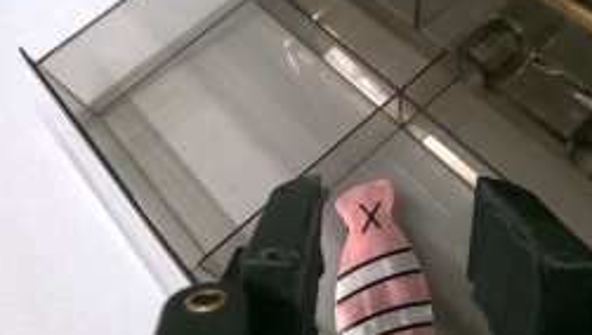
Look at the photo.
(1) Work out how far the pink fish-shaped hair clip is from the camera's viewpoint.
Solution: Roughly 4.1 inches
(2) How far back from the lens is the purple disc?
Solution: I don't see the purple disc anywhere in the frame.
